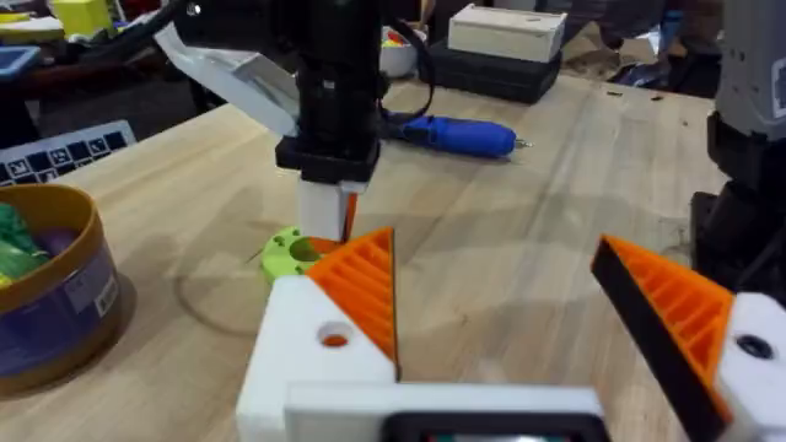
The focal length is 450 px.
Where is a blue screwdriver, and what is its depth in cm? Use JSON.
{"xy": [468, 136], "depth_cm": 59.6}
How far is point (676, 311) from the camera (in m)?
0.17
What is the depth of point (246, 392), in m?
0.12
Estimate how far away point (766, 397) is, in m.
0.15
